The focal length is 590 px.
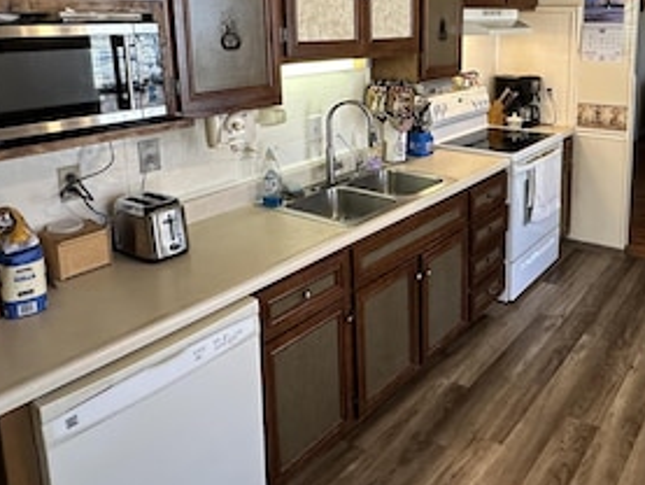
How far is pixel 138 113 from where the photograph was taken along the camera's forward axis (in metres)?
1.78

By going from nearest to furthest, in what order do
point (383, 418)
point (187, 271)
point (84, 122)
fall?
1. point (84, 122)
2. point (187, 271)
3. point (383, 418)

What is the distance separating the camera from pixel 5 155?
5.14 ft

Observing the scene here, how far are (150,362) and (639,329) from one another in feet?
8.07

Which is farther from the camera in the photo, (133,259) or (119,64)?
(133,259)

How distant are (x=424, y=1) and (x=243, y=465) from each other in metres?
2.02

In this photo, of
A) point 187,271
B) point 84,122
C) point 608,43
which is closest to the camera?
point 84,122

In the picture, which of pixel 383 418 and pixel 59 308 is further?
pixel 383 418

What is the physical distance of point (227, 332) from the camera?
5.97 ft

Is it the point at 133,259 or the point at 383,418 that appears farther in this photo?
the point at 383,418

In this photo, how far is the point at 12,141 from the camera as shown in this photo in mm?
1558

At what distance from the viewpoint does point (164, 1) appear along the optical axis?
70.6 inches

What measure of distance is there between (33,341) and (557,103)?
3295 millimetres

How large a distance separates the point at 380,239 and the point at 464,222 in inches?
26.4

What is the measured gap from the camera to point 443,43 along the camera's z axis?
2889mm

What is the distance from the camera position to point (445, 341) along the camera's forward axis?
9.55 ft

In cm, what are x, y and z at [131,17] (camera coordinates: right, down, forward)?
(-51, -64, 171)

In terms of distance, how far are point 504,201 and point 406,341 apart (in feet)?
3.16

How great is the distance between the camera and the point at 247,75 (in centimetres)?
207

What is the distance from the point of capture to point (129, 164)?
221cm

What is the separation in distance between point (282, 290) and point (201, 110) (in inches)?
24.6

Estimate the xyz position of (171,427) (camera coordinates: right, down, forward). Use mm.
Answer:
(-350, 441, 1769)

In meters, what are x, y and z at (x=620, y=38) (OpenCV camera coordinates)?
(1.91, -1.30, 3.34)
